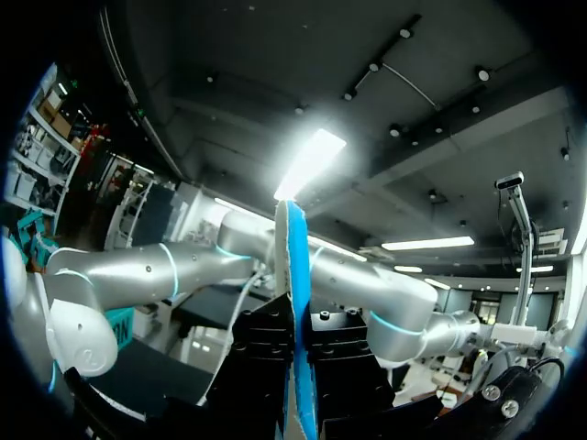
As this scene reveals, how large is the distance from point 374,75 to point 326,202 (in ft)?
8.33

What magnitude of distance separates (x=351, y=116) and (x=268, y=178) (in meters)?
2.35

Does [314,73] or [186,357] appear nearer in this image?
[186,357]

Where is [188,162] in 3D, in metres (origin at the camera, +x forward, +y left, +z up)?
(3.806, 2.551, 1.448)

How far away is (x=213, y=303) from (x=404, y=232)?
3948mm

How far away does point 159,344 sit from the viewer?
109.4cm

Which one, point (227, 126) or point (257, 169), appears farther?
point (257, 169)

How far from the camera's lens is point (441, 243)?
3.07 m

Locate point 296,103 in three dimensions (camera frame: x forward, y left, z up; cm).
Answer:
(207.6, 2.5, 152.2)

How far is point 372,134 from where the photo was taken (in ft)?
7.01

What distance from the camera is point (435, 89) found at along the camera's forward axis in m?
1.17

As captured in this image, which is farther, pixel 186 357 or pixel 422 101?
pixel 422 101

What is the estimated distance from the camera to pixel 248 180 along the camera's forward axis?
436.0cm

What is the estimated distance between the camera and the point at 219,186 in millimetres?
4521

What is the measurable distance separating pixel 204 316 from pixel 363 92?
8.247 ft

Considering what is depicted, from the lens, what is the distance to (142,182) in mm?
3347

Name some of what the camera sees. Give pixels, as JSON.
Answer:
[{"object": "insole", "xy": [295, 302]}]

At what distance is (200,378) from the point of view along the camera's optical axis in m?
0.51
